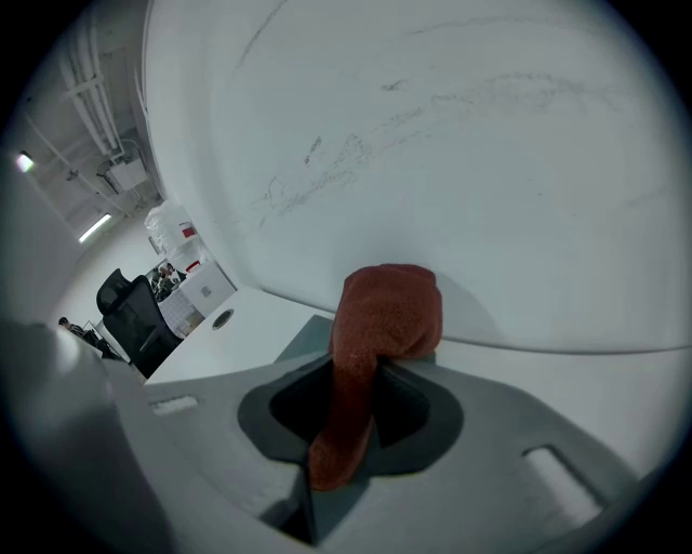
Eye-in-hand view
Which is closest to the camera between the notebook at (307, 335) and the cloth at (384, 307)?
the cloth
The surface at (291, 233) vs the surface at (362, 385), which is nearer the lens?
the surface at (362, 385)
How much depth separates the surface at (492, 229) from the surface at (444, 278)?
3.4 centimetres
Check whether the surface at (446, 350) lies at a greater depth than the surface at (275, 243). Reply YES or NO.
NO
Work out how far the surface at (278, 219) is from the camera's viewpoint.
18.4 centimetres
